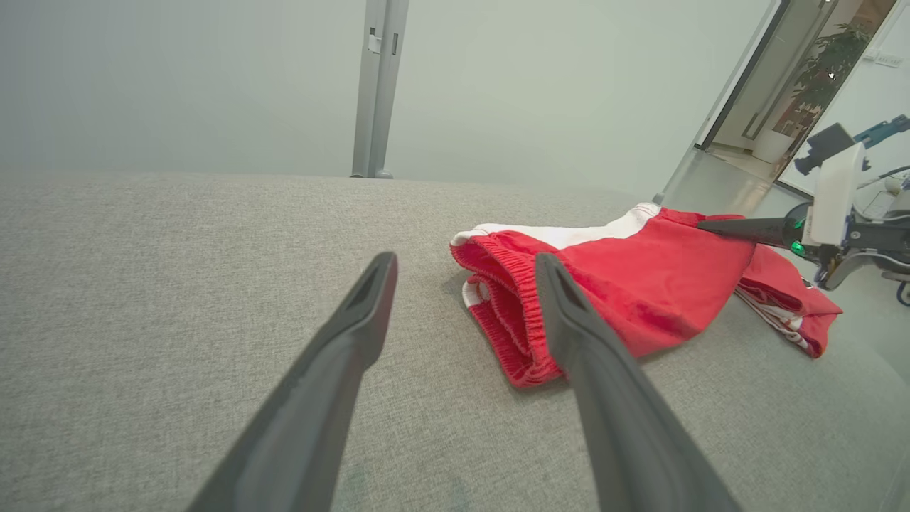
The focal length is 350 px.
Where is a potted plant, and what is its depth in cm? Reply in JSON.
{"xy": [825, 67], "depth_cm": 289.3}
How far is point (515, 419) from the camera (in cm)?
19.2
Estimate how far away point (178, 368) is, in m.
0.166
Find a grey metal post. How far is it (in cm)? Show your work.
Location: (378, 86)
Edges: (358, 86), (395, 90)
Size in the image = √((395 − 358)² + (90 − 86)²) = 37 px
Actual size ≈ 6.9 cm
Distance from the camera = focal length × actual size / size in the image = 350 × 6.9 / 37 = 65.3 cm
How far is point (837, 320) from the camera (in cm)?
41.6
